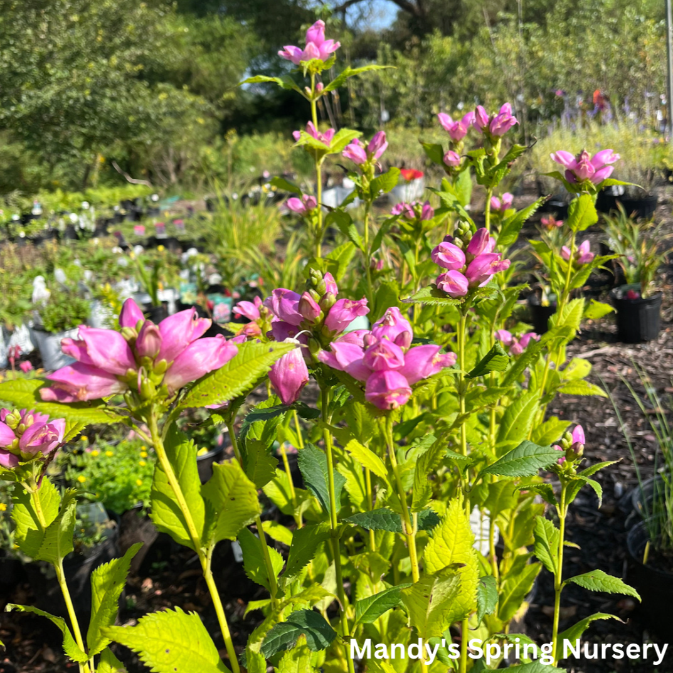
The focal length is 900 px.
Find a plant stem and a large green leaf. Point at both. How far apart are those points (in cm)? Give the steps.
Plant stem: at (257, 521), depth ≈ 62.9 cm
Large green leaf: at (188, 487), depth ≈ 61.1 cm
Offset across the image ≈ 5.2 cm
Depth offset = 62.9 - 61.1 = 1.8 cm
Straight-line distance = sqrt(offset across the image^2 + depth offset^2) = sqrt(5.2^2 + 1.8^2) = 5.5 cm
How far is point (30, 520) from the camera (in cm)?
67.9
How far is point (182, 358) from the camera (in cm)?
52.7
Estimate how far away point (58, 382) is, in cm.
50.6
